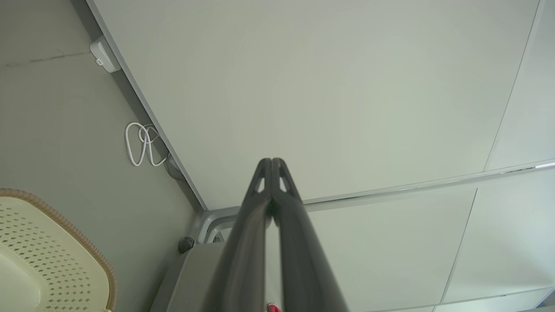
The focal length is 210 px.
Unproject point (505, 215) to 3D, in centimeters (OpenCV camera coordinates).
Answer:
(104.4, 30.5, 91.6)

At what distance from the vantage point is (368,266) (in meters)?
1.173

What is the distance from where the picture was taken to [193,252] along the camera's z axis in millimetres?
701

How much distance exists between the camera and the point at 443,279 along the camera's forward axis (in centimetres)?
122.9

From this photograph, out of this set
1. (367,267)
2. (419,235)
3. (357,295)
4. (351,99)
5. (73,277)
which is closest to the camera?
(73,277)

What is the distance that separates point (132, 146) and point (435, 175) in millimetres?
1144

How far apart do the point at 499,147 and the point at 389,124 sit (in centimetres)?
45.2

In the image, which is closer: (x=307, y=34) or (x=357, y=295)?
(x=307, y=34)

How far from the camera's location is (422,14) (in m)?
0.558

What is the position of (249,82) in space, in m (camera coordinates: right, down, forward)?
(-0.089, -0.211, 0.663)

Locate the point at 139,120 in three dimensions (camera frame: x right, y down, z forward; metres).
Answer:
(-0.504, -0.106, 0.758)

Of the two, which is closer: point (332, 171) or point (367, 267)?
point (332, 171)

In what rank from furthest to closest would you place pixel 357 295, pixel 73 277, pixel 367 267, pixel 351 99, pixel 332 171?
pixel 357 295 > pixel 367 267 > pixel 332 171 > pixel 351 99 > pixel 73 277

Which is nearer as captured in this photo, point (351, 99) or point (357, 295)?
point (351, 99)

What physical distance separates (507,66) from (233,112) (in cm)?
88.0

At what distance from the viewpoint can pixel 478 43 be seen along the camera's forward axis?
58.9 cm

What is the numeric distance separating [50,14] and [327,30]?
28.66 inches

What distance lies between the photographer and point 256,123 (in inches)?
29.02

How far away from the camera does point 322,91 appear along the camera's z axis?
2.215 ft

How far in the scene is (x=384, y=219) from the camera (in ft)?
3.189

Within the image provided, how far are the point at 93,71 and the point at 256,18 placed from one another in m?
0.507

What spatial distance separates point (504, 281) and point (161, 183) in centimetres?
195.0

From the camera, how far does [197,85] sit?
66.9 cm
